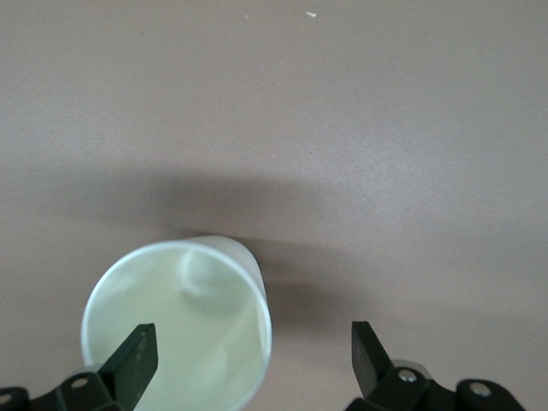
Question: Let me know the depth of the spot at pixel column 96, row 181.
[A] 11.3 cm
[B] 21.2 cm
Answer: [B] 21.2 cm

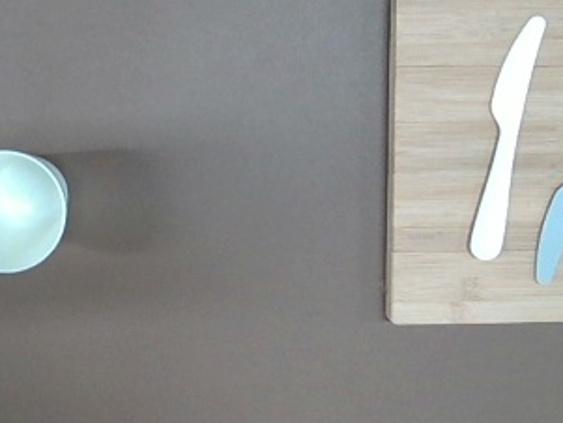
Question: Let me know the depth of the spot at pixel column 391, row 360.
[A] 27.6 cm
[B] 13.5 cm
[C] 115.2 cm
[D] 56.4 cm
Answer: [D] 56.4 cm

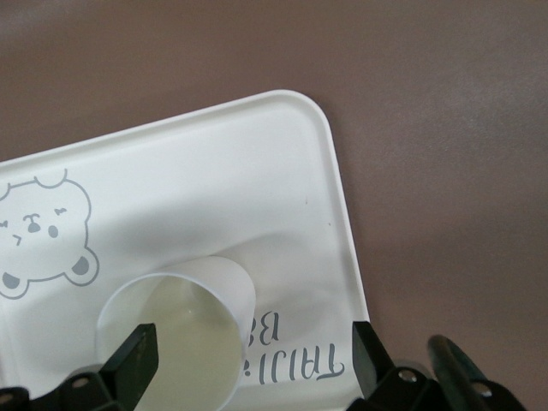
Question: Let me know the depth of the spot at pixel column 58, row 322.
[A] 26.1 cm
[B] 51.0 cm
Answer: [A] 26.1 cm

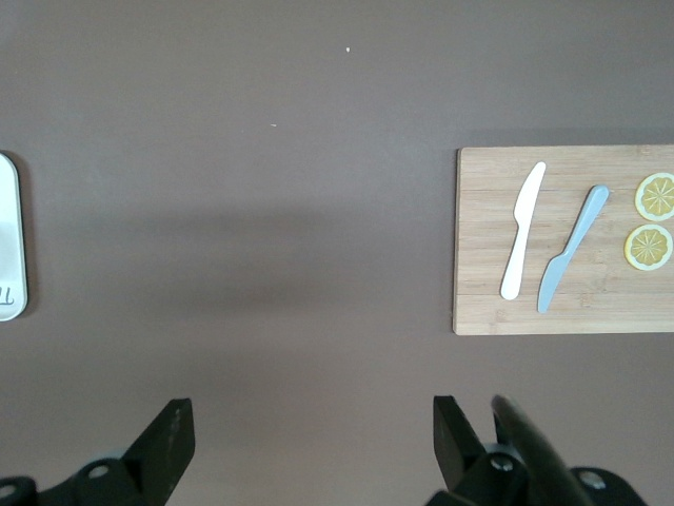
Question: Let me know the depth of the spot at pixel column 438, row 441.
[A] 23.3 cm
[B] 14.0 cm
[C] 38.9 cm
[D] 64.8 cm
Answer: [B] 14.0 cm

